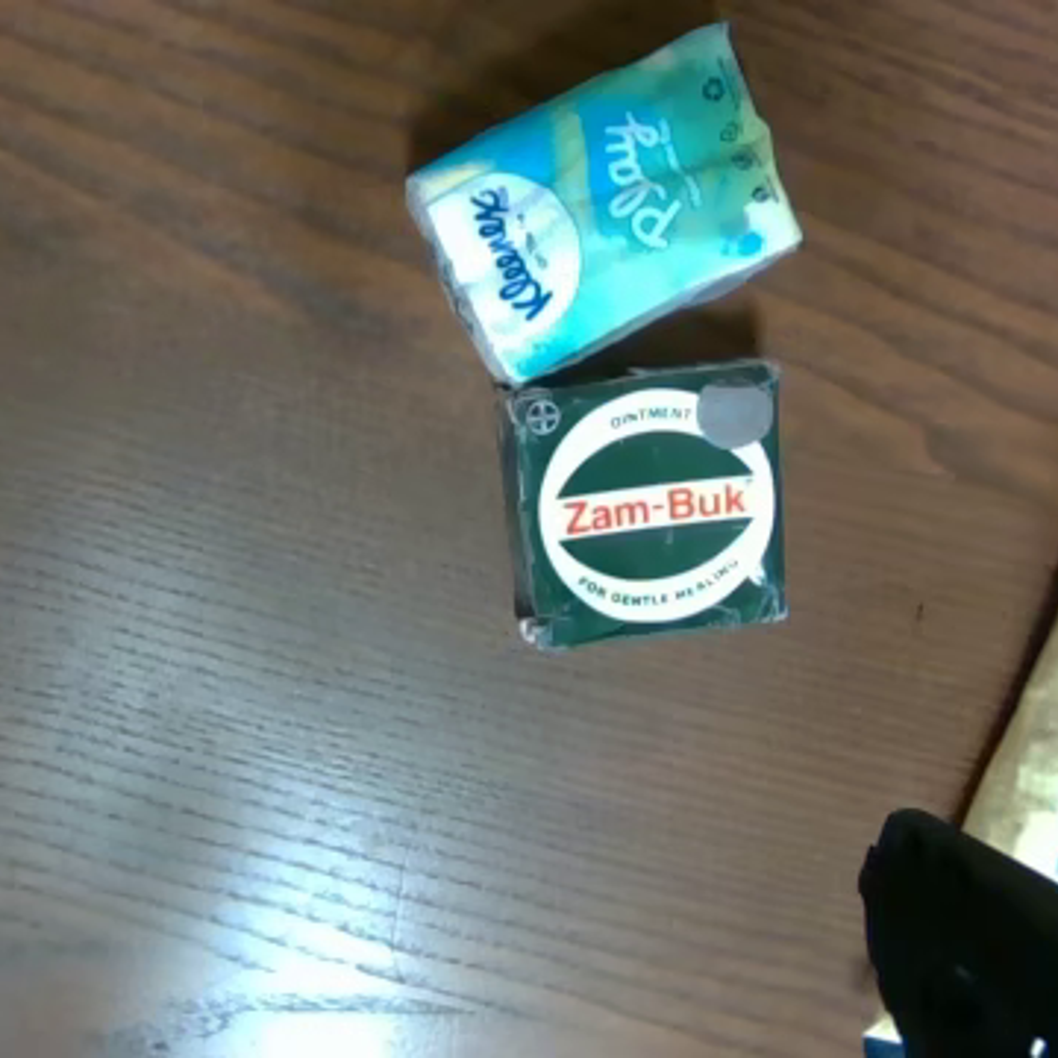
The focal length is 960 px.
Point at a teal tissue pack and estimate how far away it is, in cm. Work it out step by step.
Pixel: (603, 210)
Endpoints: (448, 284), (768, 135)
Size in the image = √((768 - 448)² + (284 - 135)²) = 353 px
Actual size ≈ 7.6 cm
Distance = focal length × actual size / size in the image = 960 × 7.6 / 353 = 20.7 cm
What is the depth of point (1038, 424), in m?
0.248
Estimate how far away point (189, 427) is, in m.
0.240
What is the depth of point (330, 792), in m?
0.261
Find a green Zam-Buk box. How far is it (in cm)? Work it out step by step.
Pixel: (642, 468)
Endpoints: (512, 518), (778, 493)
Size in the image = √((778 - 512)² + (518 - 493)²) = 267 px
Actual size ≈ 6.3 cm
Distance = focal length × actual size / size in the image = 960 × 6.3 / 267 = 22.7 cm
